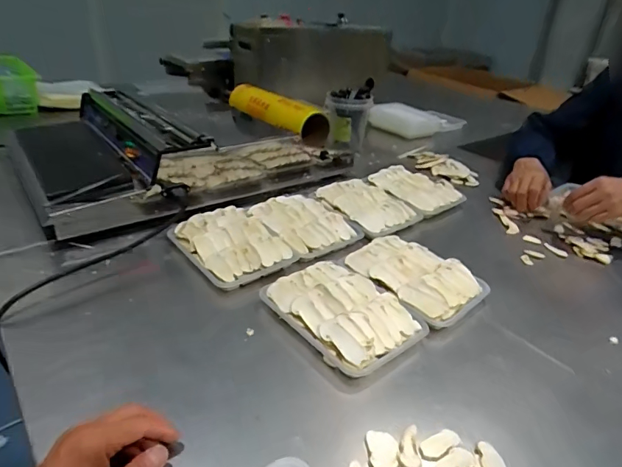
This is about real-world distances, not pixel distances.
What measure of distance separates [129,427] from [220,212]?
39.4 centimetres

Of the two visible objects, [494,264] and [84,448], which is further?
[494,264]

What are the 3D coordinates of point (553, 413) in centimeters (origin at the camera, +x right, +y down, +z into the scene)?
(25.0, 18.6, 45.4)

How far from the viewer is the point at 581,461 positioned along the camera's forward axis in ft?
1.347

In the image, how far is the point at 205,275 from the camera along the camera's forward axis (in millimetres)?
596

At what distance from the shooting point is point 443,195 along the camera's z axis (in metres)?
0.841

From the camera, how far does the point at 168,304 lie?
0.557 m

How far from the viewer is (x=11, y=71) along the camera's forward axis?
1.170 m

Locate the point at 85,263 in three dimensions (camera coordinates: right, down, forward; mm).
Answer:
(-310, 41, 603)

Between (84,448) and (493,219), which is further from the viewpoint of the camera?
(493,219)

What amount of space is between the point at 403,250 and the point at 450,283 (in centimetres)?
8.6

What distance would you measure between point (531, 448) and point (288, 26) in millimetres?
1219

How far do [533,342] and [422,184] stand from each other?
41.0 centimetres

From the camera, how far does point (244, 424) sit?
419 millimetres

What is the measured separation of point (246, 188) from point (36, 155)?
0.545m

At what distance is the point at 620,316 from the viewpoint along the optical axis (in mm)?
601

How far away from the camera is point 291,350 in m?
0.498

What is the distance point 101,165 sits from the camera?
853mm

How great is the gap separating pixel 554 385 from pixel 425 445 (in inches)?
7.24

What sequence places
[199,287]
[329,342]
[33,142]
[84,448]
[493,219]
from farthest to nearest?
[33,142] → [493,219] → [199,287] → [329,342] → [84,448]

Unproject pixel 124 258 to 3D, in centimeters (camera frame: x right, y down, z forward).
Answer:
(-26.4, 3.5, 62.0)

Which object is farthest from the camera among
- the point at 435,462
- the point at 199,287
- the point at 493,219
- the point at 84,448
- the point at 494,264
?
the point at 493,219

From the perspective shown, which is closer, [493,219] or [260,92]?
[493,219]
